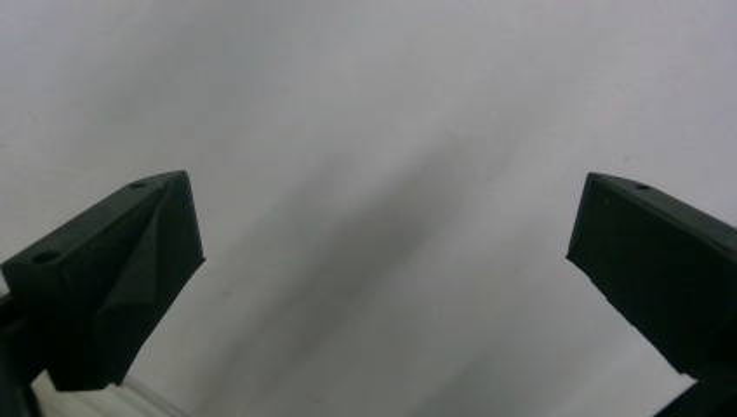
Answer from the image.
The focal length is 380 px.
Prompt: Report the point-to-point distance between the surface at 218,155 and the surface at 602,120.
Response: 13.8cm

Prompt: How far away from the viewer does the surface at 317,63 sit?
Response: 12.5cm

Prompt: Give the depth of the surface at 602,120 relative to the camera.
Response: 13.6cm

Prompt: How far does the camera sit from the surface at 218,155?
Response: 12.8cm

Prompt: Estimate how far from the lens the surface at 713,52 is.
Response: 13.4cm

